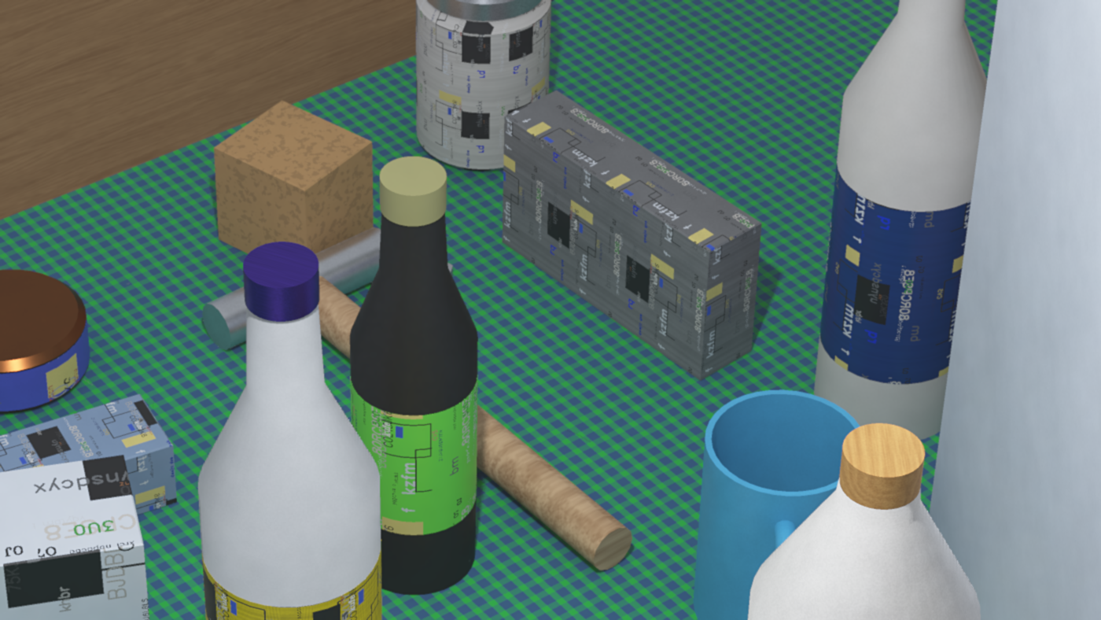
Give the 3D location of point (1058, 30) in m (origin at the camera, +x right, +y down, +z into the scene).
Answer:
(0.200, -0.110, 1.235)

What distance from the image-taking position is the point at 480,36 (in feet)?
5.702

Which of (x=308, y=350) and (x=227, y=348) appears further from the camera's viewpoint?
(x=227, y=348)

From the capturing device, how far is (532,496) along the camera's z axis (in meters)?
1.558

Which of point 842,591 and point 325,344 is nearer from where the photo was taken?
point 842,591

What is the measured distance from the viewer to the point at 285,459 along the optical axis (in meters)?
1.273

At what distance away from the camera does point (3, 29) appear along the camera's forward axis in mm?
3560

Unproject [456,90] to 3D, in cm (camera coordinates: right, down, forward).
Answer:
(-5.3, -12.4, 176.4)

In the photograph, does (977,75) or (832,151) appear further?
(832,151)

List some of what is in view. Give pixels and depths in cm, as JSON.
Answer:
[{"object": "bottle", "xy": [289, 470], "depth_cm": 127.4}]

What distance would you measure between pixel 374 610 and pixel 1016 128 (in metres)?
0.340

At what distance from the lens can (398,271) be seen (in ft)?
4.670

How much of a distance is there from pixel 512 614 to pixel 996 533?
26.2cm

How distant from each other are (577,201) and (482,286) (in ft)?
0.264

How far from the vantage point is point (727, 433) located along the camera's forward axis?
4.892 ft

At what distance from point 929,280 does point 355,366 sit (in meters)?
0.300

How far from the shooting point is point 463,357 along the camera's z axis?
4.760 feet

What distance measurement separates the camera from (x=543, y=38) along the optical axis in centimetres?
176.3
